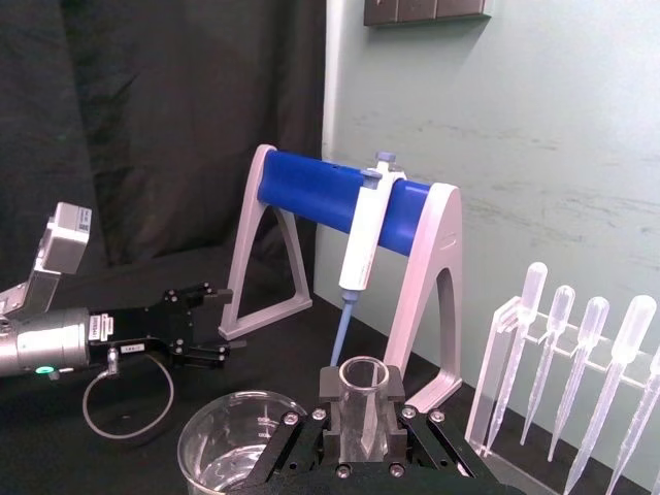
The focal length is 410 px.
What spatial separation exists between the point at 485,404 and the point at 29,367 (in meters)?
0.413

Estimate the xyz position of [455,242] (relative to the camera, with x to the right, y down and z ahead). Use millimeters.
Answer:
(122, -5, 394)

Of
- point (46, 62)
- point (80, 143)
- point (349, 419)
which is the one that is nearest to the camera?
point (349, 419)

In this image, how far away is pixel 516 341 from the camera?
34.2 cm

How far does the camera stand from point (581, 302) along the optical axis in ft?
2.238

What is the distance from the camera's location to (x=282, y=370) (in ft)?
1.786

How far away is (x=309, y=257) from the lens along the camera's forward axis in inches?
45.46

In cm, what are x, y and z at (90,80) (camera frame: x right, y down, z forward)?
(-40.0, -28.1, 67.5)

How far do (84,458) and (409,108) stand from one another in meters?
0.786

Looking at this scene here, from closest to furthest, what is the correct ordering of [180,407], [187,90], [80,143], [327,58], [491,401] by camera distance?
[491,401]
[180,407]
[80,143]
[187,90]
[327,58]

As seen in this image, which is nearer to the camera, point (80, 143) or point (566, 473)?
point (566, 473)

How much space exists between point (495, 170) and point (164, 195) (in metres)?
0.642

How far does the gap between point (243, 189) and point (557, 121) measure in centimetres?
62.2

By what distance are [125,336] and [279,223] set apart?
28.2 cm

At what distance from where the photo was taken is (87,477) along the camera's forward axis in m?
0.382

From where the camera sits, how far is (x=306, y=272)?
1166mm

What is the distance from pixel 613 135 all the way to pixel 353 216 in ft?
1.470

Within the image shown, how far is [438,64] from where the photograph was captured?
0.774 metres

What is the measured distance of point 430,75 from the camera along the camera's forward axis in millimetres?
791

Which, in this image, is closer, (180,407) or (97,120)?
(180,407)

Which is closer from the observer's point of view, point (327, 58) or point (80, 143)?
point (80, 143)

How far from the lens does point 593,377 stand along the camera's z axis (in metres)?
0.698

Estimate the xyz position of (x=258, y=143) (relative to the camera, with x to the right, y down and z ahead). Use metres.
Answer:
(-0.156, -0.231, 0.894)
